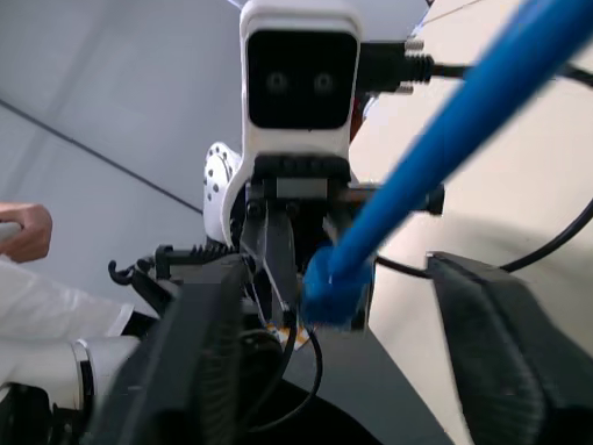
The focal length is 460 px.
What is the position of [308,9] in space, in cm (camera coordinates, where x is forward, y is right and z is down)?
(15.7, 0.4, -7.3)

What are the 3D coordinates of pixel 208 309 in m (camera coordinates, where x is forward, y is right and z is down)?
(0.074, -0.014, 0.014)

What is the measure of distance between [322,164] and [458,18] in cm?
50.7

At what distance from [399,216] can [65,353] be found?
31.8cm

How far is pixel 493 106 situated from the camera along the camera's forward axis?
5.5cm

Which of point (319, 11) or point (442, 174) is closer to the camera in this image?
point (442, 174)

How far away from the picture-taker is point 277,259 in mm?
154

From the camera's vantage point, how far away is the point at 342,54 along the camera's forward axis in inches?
6.38

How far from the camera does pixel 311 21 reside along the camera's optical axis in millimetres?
158

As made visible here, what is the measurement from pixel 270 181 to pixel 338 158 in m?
0.030

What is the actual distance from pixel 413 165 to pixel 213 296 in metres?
0.040

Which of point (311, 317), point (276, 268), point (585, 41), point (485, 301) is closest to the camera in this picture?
point (585, 41)

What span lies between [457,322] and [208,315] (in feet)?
0.150

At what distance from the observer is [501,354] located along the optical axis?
0.068 meters

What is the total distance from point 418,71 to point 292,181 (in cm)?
6.5

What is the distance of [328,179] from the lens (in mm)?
181

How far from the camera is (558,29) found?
4.5cm

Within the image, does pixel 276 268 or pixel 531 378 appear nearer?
pixel 531 378

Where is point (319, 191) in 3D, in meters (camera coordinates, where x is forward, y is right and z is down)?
(0.176, 0.009, -0.012)

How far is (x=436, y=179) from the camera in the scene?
61 millimetres

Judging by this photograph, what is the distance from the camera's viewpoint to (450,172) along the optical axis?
0.198 feet

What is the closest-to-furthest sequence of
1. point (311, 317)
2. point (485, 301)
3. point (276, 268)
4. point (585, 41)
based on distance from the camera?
point (585, 41) < point (485, 301) < point (311, 317) < point (276, 268)

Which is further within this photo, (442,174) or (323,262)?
(323,262)
